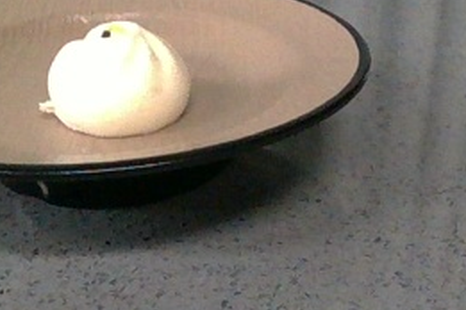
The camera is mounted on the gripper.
### Which way should the bun at (x=118, y=79) slide to get closer to the centre of the photo, right or left?
Right.

### If this photo were cut into a left photo and a right photo, which one, right or left, would the bun at (x=118, y=79) mostly fit into?
Left.

